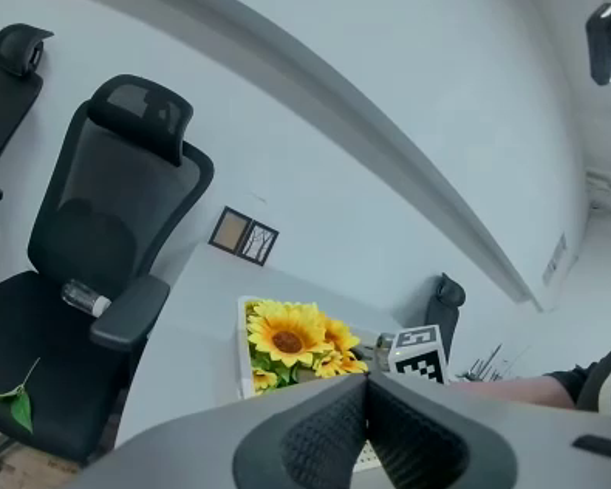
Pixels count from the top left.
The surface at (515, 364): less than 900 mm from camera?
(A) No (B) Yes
A
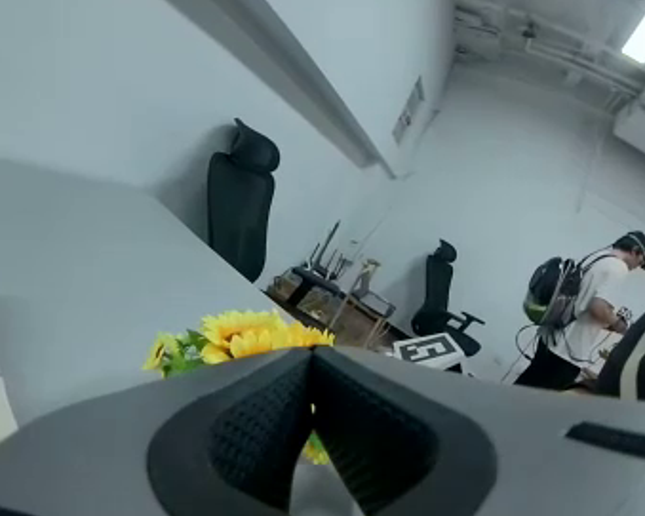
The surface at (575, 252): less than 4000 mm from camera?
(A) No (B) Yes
B
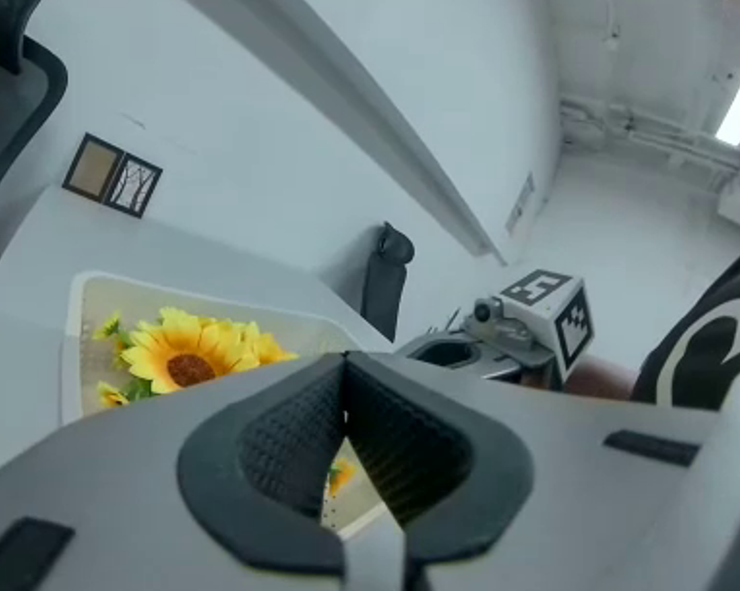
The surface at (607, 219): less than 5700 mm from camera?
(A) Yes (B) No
A
